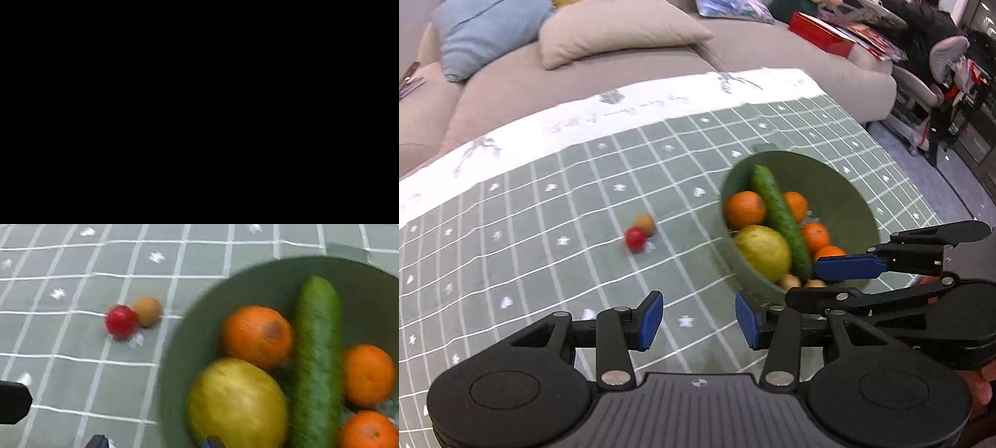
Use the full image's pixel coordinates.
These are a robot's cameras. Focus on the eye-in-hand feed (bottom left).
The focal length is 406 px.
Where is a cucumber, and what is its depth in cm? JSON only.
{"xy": [317, 379], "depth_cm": 24.0}
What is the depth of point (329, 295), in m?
0.252
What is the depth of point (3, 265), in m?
0.454
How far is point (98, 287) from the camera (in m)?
0.395
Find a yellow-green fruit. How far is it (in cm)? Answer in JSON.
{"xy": [238, 406], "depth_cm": 22.7}
